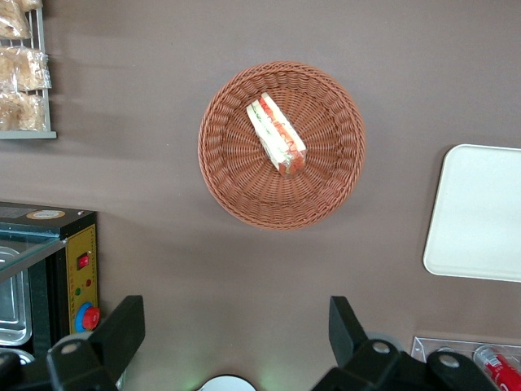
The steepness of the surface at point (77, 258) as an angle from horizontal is 89 deg.
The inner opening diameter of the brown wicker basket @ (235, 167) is 27 cm.
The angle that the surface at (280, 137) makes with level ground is 43 deg.
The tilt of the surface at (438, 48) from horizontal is 0 deg.
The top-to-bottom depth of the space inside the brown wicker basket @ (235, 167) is 4 cm.
